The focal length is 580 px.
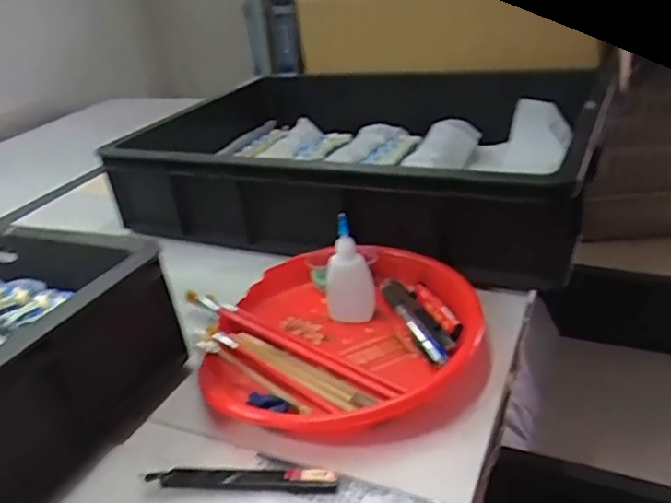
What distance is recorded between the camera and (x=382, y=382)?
46.9 centimetres

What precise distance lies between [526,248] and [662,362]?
437mm

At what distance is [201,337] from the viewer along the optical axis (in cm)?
51.6

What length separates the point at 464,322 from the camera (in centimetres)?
50.8

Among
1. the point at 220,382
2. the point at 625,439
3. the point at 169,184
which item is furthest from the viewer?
the point at 625,439

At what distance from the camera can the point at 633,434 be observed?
2.762ft

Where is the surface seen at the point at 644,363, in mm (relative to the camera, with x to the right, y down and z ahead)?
(452, 164, 847)

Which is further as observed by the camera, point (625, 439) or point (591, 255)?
point (591, 255)

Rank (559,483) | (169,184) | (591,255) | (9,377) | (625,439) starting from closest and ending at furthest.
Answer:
(9,377) → (559,483) → (169,184) → (625,439) → (591,255)

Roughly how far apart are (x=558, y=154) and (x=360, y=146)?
0.926 ft

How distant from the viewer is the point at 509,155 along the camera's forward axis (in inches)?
34.13

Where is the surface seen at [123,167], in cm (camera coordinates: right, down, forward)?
(-27.3, -10.9, 74.8)

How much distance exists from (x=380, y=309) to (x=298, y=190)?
16.8 cm

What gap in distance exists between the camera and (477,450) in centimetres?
41.6

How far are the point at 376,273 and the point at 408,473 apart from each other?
0.243 metres

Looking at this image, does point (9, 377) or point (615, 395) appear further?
point (615, 395)

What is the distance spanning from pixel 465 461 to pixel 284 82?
29.37 inches

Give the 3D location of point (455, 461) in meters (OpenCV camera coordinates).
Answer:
(0.084, 0.147, 0.405)

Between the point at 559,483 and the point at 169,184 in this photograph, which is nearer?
the point at 559,483

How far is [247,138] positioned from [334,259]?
1.731ft

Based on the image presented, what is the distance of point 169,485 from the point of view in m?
0.399

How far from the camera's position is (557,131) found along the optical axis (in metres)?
0.791

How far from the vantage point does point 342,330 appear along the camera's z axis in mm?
537
